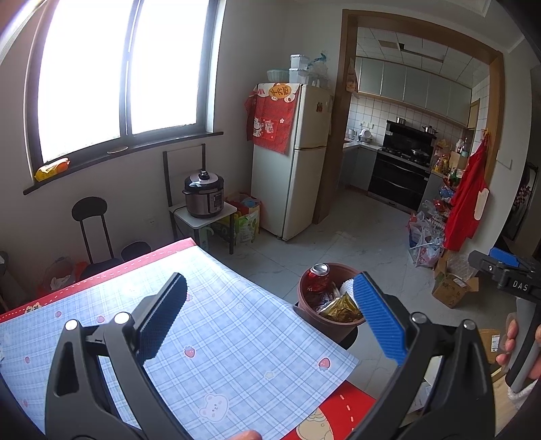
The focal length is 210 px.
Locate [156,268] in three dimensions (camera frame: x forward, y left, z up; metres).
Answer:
(0.562, 0.356, -0.160)

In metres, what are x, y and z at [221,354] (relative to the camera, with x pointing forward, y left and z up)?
(0.372, 0.107, -0.299)

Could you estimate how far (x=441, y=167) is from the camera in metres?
2.266

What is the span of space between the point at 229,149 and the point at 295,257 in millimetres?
1106

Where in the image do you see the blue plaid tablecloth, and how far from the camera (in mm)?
(237, 345), 397 mm

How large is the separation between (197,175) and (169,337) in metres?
1.139

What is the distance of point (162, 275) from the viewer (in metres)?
0.545

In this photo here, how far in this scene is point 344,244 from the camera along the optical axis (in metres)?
1.993

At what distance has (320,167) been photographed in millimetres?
1875

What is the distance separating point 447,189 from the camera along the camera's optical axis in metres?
1.874

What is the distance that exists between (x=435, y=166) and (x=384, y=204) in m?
1.065

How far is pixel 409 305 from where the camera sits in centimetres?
132.1

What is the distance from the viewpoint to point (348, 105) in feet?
5.842

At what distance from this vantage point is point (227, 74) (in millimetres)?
1371

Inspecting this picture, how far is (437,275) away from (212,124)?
2531 millimetres

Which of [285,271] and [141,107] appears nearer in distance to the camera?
[141,107]

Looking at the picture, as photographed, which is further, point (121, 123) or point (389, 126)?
point (389, 126)

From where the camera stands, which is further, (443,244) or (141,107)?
(443,244)
